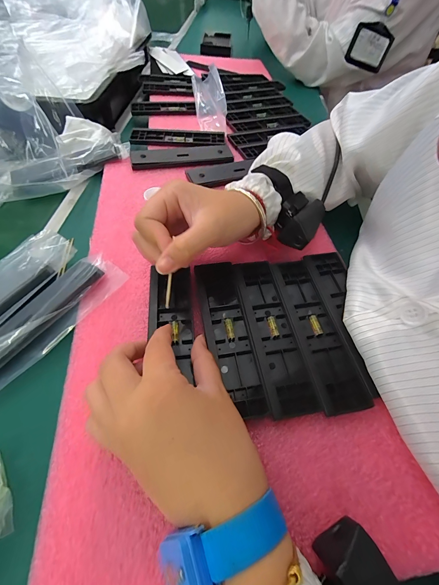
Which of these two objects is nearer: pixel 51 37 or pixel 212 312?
pixel 212 312

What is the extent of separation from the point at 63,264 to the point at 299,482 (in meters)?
0.30

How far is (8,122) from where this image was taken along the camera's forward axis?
42.3cm

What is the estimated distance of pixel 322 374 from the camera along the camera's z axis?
0.735ft

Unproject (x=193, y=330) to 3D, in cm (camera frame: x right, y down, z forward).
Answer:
(-2.5, 3.7, 24.9)

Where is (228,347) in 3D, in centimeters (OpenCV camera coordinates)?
(0.9, 5.1, 23.9)

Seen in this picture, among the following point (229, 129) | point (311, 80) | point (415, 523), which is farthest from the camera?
point (311, 80)

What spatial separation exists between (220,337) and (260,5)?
0.81 metres

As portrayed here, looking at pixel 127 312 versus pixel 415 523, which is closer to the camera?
pixel 415 523

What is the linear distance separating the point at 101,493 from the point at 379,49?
0.97 m

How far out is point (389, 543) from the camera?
0.565ft

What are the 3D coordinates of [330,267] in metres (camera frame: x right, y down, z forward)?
(0.128, -0.029, 0.300)

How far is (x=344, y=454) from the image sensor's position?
0.20 metres

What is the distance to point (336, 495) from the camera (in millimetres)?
185

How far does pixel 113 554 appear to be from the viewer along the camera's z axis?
162 millimetres

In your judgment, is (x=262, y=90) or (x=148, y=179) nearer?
(x=148, y=179)

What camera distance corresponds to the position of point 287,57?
65.3 cm

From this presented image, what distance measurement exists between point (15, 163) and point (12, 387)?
355 mm

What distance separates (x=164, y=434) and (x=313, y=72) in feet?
2.81

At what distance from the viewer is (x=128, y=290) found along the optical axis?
27.4cm

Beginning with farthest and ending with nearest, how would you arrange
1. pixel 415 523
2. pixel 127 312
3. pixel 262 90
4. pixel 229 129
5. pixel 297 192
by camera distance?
pixel 262 90, pixel 229 129, pixel 297 192, pixel 127 312, pixel 415 523

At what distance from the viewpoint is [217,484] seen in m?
0.14

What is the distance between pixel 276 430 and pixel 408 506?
0.331ft
